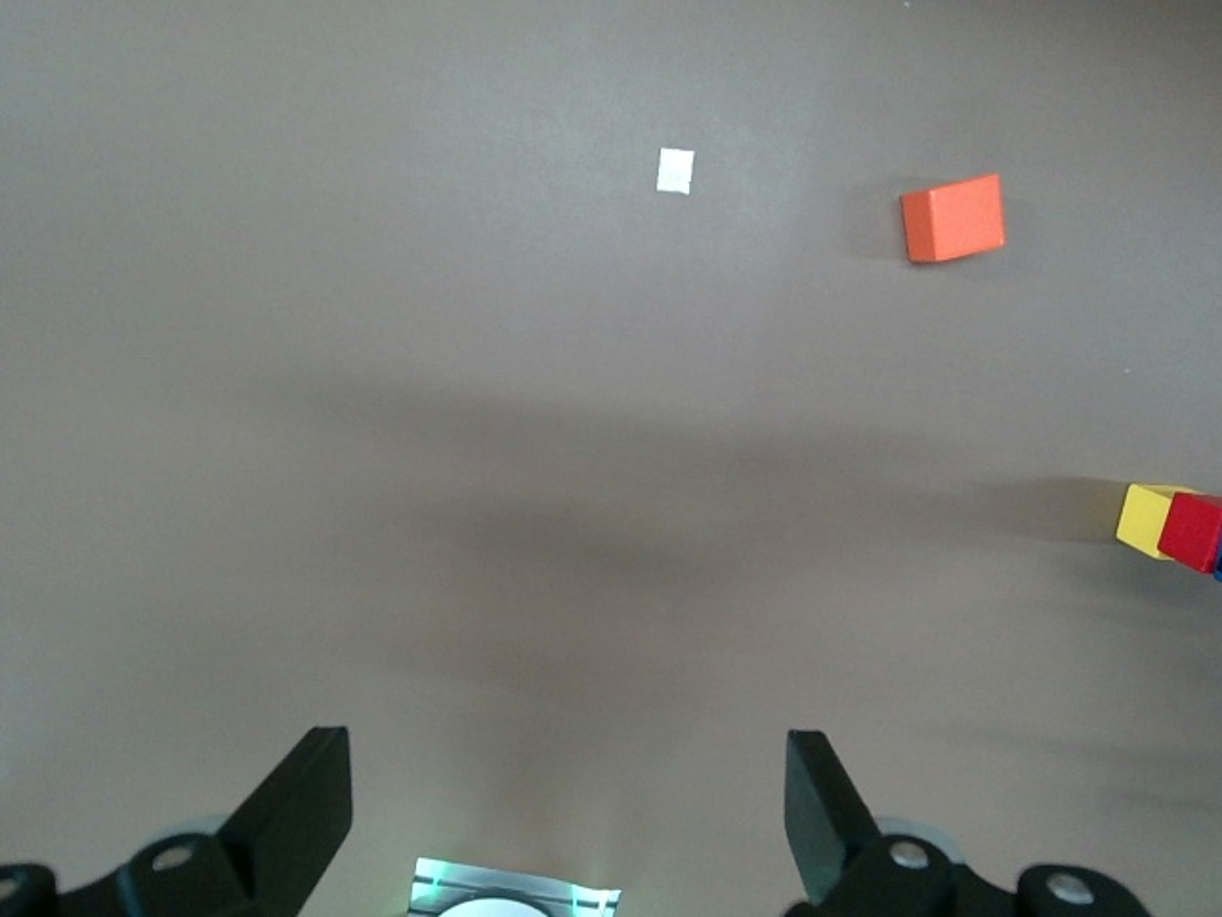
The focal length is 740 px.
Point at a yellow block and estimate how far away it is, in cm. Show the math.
Position in the image: (1148, 501)
Edges: (1137, 548), (1165, 485)
Size in pixels = √((1165 − 1137)² + (548 − 485)²) = 69 px
Actual size ≈ 5.5 cm
Distance from the camera = focal length × actual size ÷ size in pixels = 740 × 5.5 ÷ 69 = 59.0 cm
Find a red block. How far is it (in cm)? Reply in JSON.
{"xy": [1190, 539], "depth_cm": 54.0}
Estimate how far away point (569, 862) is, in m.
0.703
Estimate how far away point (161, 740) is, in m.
0.655
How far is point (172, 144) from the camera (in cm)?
51.8
